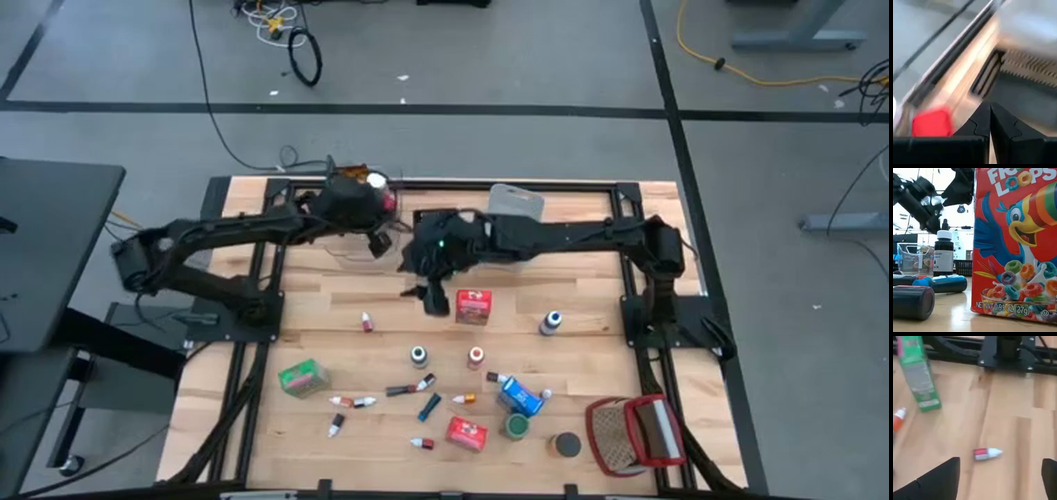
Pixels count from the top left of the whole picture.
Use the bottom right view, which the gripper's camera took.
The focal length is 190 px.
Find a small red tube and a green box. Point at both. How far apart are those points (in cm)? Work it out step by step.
Small red tube: at (988, 453), depth ≈ 32.0 cm
Green box: at (918, 378), depth ≈ 30.6 cm
Gap in the image plane ≈ 16.6 cm
Depth gap = 32.0 - 30.6 = 1.4 cm
Straight-line distance = √(gap in the image plane² + depth gap²) = √(16.6² + 1.4²) = 16.7 cm
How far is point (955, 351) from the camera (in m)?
0.428
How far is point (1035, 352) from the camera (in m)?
0.417
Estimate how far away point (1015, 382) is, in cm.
42.4
